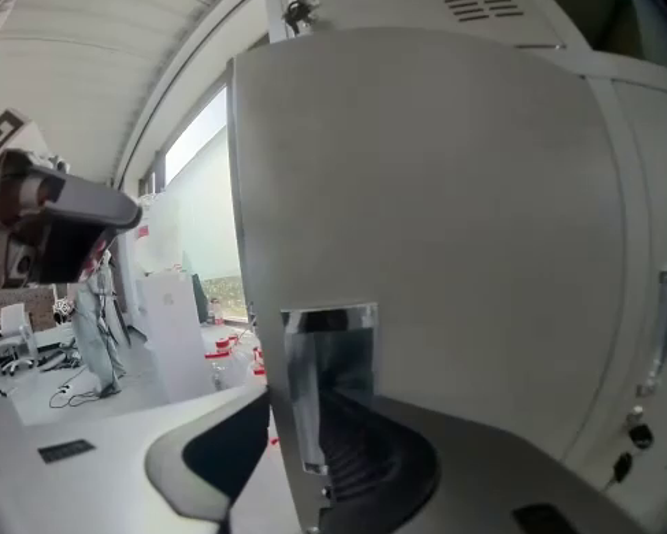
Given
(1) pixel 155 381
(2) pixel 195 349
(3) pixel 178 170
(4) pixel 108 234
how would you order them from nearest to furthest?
(4) pixel 108 234
(2) pixel 195 349
(1) pixel 155 381
(3) pixel 178 170

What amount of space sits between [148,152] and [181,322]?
259.6 centimetres

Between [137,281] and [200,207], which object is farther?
[200,207]

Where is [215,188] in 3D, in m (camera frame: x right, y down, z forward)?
(-0.930, -0.664, 1.458)

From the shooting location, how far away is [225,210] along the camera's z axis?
1415 millimetres

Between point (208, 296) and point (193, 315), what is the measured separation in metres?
0.756

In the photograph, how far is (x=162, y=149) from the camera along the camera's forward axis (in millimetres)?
1938

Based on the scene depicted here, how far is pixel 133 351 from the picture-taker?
1598mm

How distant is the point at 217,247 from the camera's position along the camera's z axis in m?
1.505

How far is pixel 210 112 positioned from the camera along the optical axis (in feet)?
4.802

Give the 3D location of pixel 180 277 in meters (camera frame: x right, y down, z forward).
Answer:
(-0.822, 0.044, 0.922)

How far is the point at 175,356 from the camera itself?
84.2cm

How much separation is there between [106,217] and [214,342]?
49.47 inches

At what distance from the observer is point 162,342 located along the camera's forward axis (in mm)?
800

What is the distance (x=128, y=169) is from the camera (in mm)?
1955

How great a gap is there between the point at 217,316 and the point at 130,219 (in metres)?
1.535

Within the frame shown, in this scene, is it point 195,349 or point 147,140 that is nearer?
point 195,349
